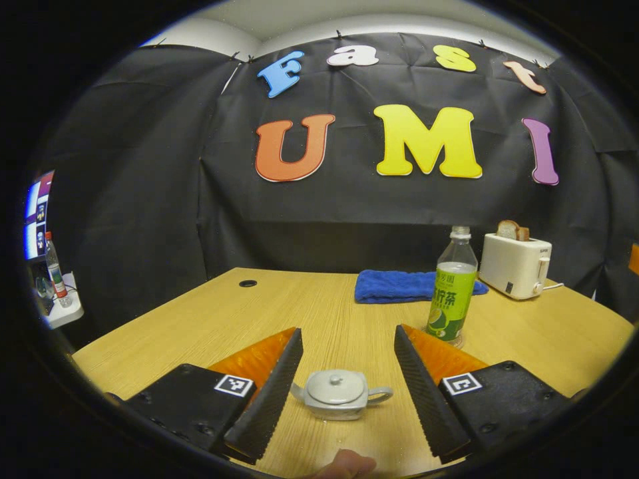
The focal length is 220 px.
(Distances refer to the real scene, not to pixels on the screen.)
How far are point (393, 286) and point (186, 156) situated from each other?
0.917m

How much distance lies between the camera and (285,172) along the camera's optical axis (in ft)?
2.209

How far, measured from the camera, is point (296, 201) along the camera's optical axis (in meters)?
0.661

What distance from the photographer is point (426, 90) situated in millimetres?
500

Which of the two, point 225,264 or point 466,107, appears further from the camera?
point 225,264

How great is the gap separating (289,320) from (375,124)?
0.670 m

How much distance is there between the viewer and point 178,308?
38.7 cm

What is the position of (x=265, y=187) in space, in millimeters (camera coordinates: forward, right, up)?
(694, -189, 199)

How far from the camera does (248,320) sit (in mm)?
370

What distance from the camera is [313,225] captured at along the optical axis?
644 mm

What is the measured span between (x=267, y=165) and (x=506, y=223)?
773 mm

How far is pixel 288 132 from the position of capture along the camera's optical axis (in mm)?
672

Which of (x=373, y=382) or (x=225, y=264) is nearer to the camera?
(x=373, y=382)

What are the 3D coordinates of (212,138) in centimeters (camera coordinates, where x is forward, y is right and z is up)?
(74.1, -47.8, 49.4)

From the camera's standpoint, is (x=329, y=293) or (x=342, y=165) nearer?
(x=329, y=293)

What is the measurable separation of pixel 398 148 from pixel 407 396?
0.663 metres

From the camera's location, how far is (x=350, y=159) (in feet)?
1.986

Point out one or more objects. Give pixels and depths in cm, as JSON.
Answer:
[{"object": "light wooden table", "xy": [200, 326], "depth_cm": 32.8}, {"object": "green label", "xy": [450, 291], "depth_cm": 22.5}]
